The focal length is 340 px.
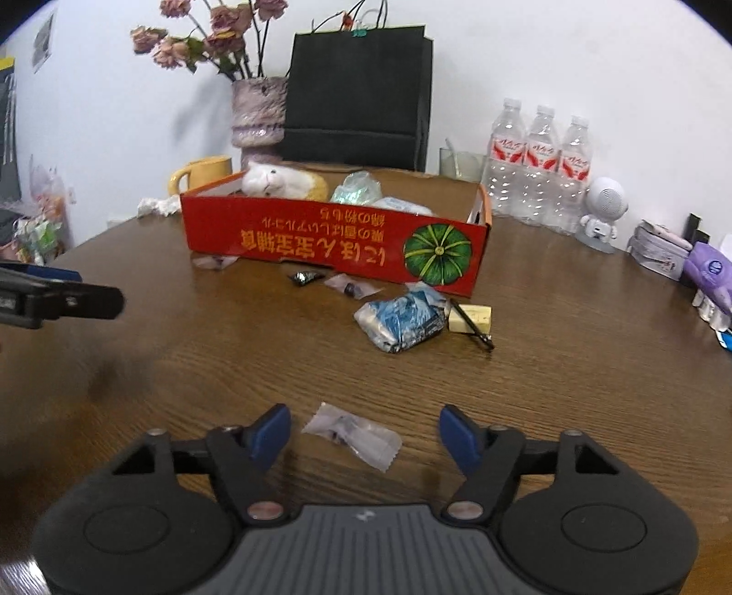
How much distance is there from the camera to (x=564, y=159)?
17.97 inches

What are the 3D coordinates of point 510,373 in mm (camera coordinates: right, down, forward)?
(100, 31, 220)

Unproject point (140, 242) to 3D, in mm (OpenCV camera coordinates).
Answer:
(-325, -125, 399)

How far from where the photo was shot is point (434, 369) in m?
0.22

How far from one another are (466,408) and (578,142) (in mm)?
538

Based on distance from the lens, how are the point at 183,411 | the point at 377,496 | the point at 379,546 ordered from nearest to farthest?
1. the point at 379,546
2. the point at 377,496
3. the point at 183,411

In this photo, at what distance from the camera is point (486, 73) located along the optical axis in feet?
1.52

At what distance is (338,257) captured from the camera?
312mm

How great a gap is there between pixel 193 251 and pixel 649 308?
22.82 inches

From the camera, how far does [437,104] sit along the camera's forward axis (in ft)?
1.74

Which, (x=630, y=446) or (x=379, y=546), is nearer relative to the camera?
(x=379, y=546)

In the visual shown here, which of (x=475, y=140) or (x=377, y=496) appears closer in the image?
(x=377, y=496)

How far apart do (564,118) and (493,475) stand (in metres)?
0.66

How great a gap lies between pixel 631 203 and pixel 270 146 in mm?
726

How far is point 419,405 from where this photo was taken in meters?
0.19

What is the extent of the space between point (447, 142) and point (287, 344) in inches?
21.19

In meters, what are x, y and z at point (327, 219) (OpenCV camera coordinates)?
(-0.035, -0.099, 0.291)

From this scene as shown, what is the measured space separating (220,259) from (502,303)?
0.29 m

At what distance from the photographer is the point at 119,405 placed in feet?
0.56

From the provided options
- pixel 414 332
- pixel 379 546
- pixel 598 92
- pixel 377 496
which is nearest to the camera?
pixel 379 546

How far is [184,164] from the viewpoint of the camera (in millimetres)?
789

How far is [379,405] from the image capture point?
19.2 centimetres
